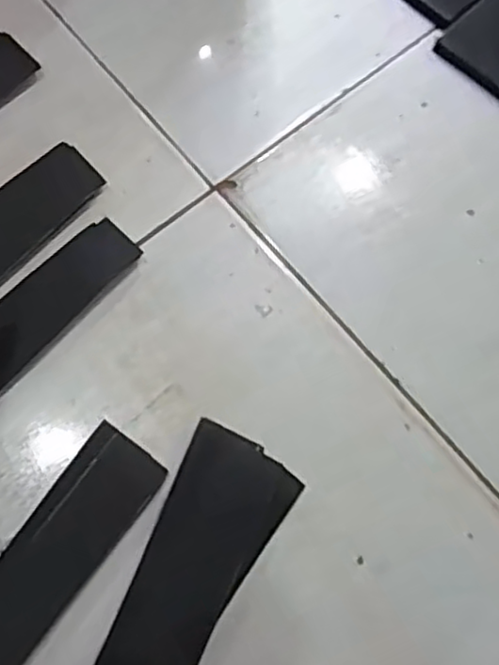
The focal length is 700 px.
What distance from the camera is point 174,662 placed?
0.433m

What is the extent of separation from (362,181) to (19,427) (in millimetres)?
315

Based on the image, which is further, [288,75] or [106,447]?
[288,75]

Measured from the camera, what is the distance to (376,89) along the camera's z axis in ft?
1.906

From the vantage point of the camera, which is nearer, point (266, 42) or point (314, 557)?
point (314, 557)

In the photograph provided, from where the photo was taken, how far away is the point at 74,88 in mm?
530

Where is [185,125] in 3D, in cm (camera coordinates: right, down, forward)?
(-5.2, -16.7, 54.7)

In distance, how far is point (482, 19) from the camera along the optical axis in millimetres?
603

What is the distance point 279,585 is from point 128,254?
238mm

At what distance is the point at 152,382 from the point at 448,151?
0.297m

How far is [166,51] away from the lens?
22.05 inches

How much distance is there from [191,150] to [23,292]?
0.174 meters

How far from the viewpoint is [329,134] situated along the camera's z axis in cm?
56.4

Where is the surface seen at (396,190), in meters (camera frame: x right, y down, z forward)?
(0.110, -0.113, 0.559)

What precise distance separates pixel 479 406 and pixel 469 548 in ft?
0.299

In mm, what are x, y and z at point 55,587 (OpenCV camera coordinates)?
(-118, 150, 431)

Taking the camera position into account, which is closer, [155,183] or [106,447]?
[106,447]

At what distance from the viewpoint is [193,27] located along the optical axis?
0.569 meters

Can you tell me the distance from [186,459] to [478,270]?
0.254 m

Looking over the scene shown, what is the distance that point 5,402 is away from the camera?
1.543 feet

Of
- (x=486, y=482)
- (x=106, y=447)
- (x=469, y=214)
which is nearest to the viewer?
(x=106, y=447)

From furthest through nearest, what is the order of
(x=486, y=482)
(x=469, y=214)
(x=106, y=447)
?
1. (x=469, y=214)
2. (x=486, y=482)
3. (x=106, y=447)

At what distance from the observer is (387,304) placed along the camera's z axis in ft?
1.766
